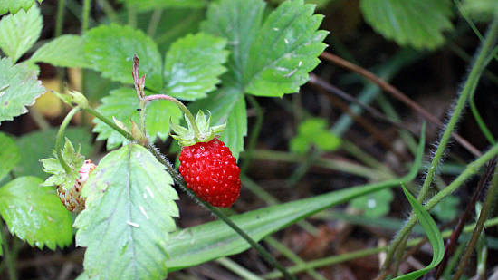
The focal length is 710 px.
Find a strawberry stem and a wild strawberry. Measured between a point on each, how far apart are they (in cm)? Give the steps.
Strawberry stem: at (62, 136), depth ≈ 13.8 cm
Wild strawberry: at (207, 162), depth ≈ 13.9 cm
Gap in the image plane ≈ 2.9 cm
Depth gap = 13.9 - 13.8 = 0.1 cm
Total distance = √(gap in the image plane² + depth gap²) = √(2.9² + 0.1²) = 2.9 cm
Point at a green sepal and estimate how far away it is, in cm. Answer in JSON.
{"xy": [196, 130], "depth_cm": 14.2}
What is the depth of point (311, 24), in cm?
16.7
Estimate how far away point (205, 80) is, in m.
0.175
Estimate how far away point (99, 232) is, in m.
0.129
